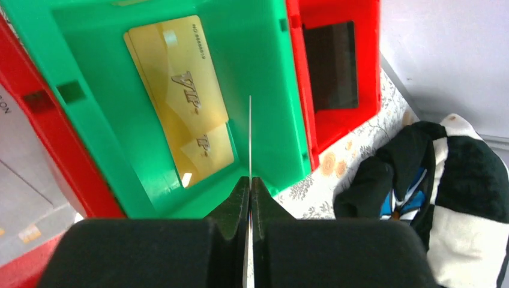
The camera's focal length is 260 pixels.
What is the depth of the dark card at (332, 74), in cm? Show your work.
Physical span ≈ 8.0 cm
Endpoints: (328, 25), (336, 109)
Apparent span = √((336 − 328)² + (109 − 25)²) = 84 px
Depth = focal length × physical span ÷ apparent span = 260 × 8.0 ÷ 84 = 24.8 cm
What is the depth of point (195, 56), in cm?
18.4
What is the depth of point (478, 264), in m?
0.457
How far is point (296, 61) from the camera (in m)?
0.154
